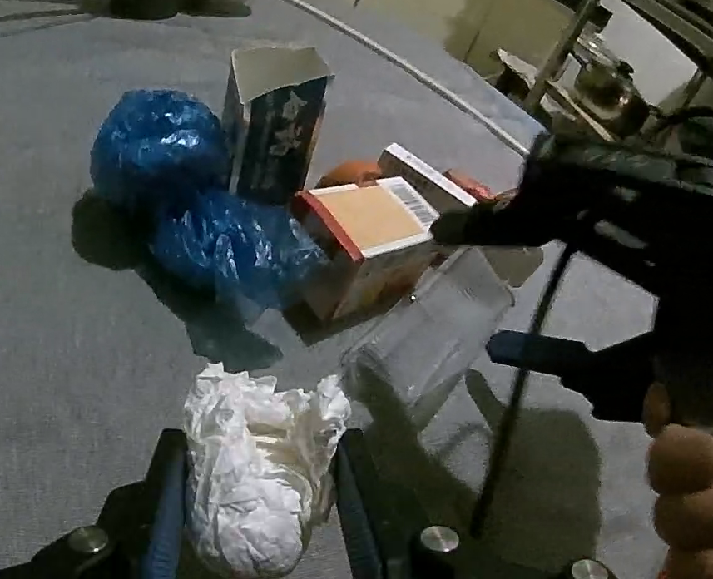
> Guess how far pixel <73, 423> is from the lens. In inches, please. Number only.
6.7
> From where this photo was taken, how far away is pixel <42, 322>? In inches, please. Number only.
7.5
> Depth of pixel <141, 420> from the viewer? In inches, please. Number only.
7.2
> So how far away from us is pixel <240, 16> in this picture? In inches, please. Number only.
20.4
